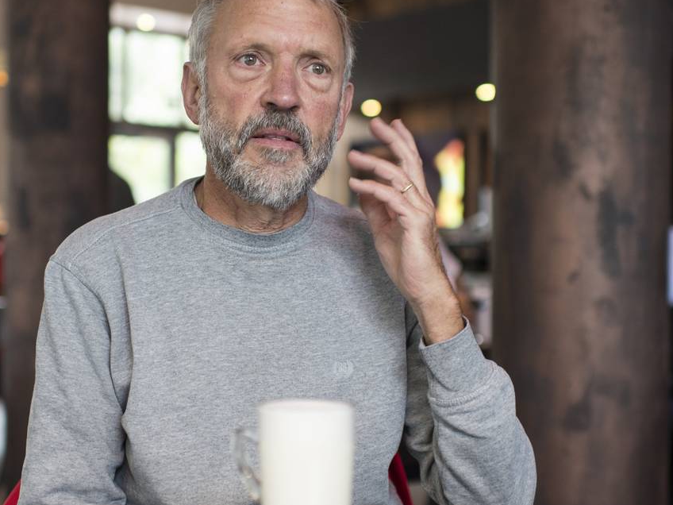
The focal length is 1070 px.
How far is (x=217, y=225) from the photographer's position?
123 centimetres

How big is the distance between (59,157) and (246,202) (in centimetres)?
273

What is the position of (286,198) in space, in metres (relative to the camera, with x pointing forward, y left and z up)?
(1.23, 0.06, 0.06)

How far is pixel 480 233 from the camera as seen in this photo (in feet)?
18.9

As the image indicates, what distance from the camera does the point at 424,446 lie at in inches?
49.1

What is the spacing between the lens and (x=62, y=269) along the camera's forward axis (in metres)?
1.19

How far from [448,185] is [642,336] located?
25.1 ft

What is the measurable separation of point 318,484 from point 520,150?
1.32 m

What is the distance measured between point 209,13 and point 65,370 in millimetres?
474

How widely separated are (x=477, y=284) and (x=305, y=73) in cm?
310

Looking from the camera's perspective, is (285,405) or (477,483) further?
(477,483)

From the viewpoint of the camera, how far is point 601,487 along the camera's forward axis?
1.91 meters

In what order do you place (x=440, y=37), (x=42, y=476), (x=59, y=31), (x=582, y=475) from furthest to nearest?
(x=440, y=37)
(x=59, y=31)
(x=582, y=475)
(x=42, y=476)

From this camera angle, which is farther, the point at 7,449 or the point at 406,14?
the point at 406,14

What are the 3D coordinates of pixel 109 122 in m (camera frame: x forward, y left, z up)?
(4.04, 0.86, 0.49)

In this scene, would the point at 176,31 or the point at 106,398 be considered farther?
the point at 176,31

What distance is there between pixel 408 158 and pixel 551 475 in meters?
0.99

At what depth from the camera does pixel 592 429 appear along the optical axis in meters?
1.91

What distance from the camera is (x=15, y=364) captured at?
3.93m

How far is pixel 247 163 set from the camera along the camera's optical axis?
1.23 meters

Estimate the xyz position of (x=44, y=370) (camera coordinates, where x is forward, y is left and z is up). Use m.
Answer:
(1.14, 0.32, -0.13)

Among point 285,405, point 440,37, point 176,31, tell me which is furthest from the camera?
point 176,31

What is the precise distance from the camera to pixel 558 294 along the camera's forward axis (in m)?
1.91
